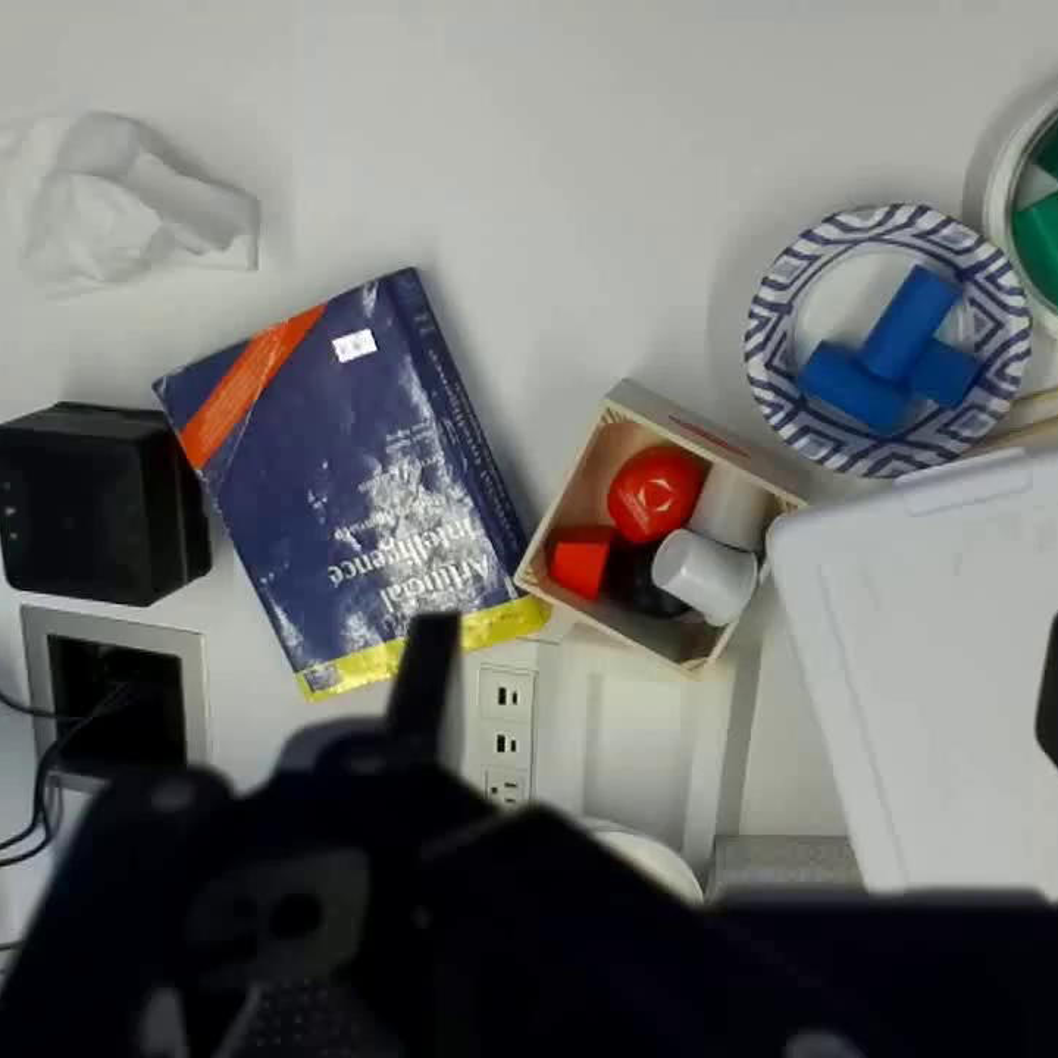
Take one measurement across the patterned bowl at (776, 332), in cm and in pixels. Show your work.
Real size ~ 14.9 cm
Opposite edges: (746, 378), (1027, 301)
Apparent size = sqrt((1027 - 746)**2 + (378 - 301)**2) = 291 px
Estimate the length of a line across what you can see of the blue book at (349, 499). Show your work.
Real size ~ 18.3 cm
Opposite edges: (235, 547), (488, 441)
Apparent size = sqrt((488 - 235)**2 + (547 - 441)**2) = 274 px
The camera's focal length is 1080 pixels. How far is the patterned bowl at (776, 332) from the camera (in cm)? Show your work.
Distance = focal length * real size / apparent size = 1080 * 14.9 / 291 = 55.3 cm
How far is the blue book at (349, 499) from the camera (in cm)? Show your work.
Distance = focal length * real size / apparent size = 1080 * 18.3 / 274 = 72.1 cm
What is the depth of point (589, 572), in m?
0.66
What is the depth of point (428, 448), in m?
0.66
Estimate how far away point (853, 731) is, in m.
0.57
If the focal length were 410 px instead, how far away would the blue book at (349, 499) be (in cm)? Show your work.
Distance = focal length * real size / apparent size = 410 * 18.3 / 274 = 27.4 cm
